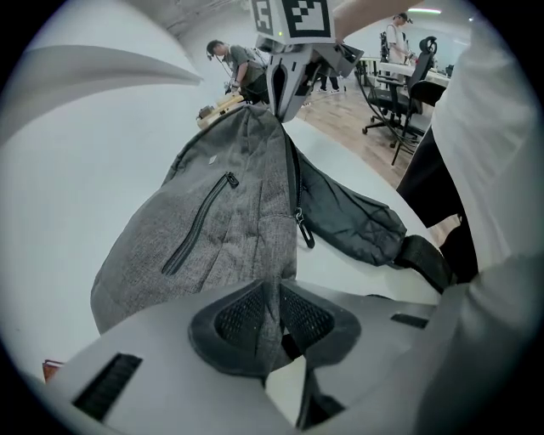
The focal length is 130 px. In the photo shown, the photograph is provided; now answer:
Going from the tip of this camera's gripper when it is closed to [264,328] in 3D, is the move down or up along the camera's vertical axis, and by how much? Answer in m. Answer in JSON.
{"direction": "down", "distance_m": 0.051}

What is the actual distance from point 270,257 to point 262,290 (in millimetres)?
31

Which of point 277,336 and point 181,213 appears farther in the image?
point 181,213

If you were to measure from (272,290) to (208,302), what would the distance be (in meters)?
0.065

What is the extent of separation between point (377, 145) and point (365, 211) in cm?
159.3

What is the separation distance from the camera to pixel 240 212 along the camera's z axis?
0.471ft

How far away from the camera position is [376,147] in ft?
3.418

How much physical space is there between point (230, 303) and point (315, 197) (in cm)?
13.0

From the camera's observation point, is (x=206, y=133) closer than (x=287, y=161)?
No

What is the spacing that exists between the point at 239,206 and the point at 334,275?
0.126 meters

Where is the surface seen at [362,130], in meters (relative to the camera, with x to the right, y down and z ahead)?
(1.099, -1.053, 1.183)

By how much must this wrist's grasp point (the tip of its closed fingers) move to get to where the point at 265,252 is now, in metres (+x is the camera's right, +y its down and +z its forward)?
(-0.013, -0.022, 0.003)

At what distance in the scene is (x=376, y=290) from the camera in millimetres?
85

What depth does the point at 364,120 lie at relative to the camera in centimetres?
129.9

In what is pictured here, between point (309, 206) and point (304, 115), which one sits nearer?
point (309, 206)

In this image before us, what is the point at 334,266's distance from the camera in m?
0.108

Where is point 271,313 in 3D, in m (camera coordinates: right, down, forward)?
(0.000, 0.089, 0.103)

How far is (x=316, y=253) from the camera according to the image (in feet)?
0.392

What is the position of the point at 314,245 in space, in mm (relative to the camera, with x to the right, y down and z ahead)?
(44, 29, 124)

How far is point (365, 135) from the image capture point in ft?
3.831

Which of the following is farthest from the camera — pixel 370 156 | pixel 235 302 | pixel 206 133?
pixel 370 156

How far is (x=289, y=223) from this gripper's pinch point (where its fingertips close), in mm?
49

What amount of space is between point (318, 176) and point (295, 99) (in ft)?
0.394

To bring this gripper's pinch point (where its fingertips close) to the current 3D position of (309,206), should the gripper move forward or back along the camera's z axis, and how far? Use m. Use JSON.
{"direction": "forward", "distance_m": 0.029}

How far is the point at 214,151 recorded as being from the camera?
0.246 metres

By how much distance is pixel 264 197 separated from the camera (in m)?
0.130

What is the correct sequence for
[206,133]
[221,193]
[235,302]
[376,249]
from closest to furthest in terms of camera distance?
[235,302] → [376,249] → [221,193] → [206,133]
